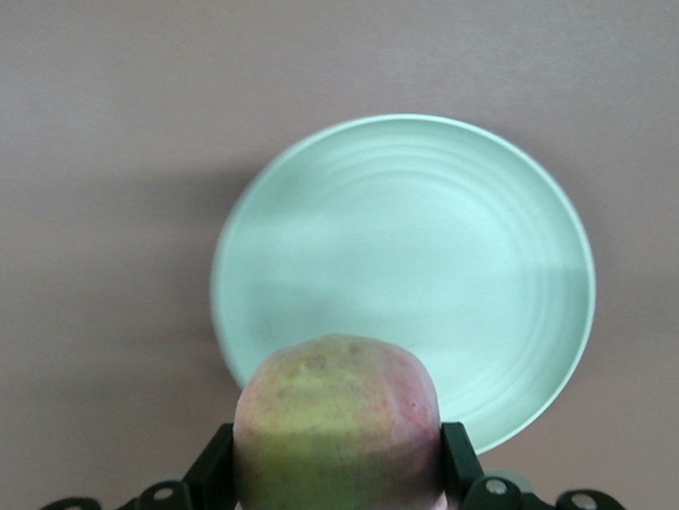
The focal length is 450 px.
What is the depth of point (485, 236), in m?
0.27
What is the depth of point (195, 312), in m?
0.30
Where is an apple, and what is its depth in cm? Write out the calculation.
Pixel: (338, 424)
Opposite edges: (234, 448), (440, 448)
Size in pixels = 440 - 234 = 206 px
Physical size ≈ 6.3 cm
Distance = focal length × physical size / size in pixels = 450 × 6.3 / 206 = 13.8 cm
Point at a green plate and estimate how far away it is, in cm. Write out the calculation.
Pixel: (408, 231)
Opposite edges: (228, 219), (591, 321)
Size in pixels = √((591 - 228)² + (321 - 219)²) = 377 px
Physical size ≈ 22.5 cm
Distance = focal length × physical size / size in pixels = 450 × 22.5 / 377 = 26.9 cm
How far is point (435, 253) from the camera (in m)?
0.28
